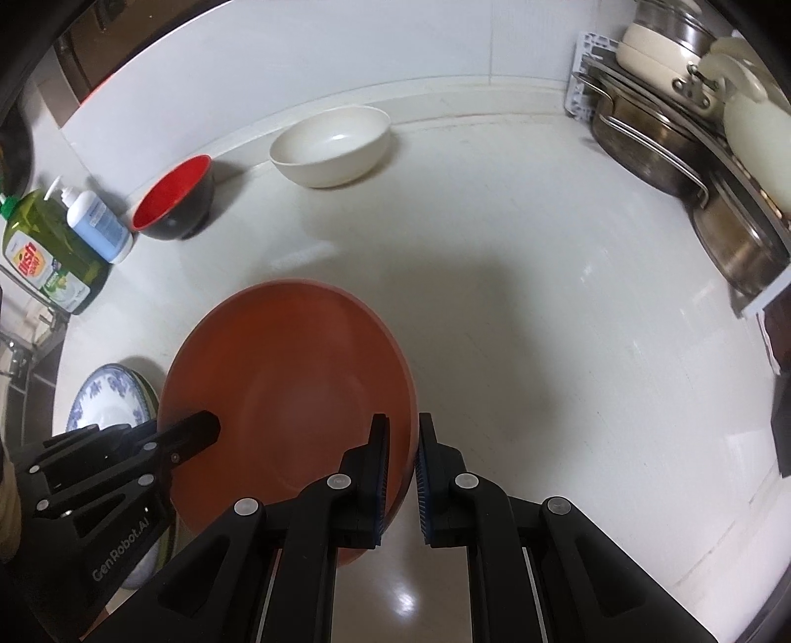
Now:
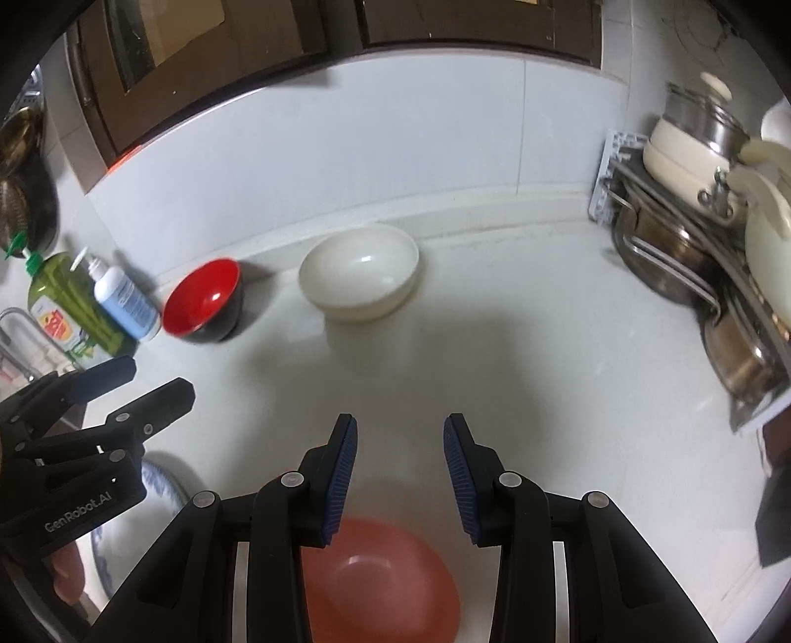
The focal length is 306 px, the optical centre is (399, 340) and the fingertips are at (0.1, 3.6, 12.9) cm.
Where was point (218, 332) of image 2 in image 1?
[188, 224]
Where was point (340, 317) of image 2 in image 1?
[312, 185]
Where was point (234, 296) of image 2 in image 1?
[203, 187]
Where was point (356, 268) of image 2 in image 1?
[328, 145]
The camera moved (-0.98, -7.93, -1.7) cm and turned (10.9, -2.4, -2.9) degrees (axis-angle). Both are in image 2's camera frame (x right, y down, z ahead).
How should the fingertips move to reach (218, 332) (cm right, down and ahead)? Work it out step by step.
Same point in image 1: (188, 224)
Lens distortion: too large to triangulate
Depth ≈ 29.4 cm
Right of the camera ≈ -19.9 cm
Down from the camera ≈ -0.9 cm
From the fingertips = (right, down, depth) - fingertips = (-19.9, -0.9, 29.4) - (0.1, 3.6, 12.9) = (-20.0, -4.5, 16.5) cm
Between the fingers? no
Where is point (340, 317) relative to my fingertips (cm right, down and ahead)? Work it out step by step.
Same point in image 1: (312, 185)
Lens distortion: too large to triangulate
Depth ≈ 29.2 cm
Right of the camera = (x - centre x) · depth / focal length = (340 - 399) · 29.2 / 306 = -5.6 cm
Down from the camera = (y - centre y) · depth / focal length = (317 - 340) · 29.2 / 306 = -2.2 cm
From the fingertips = (right, down, depth) - fingertips = (-5.6, -2.2, 29.2) - (0.1, 3.6, 12.9) = (-5.7, -5.8, 16.3) cm
Between the fingers? no
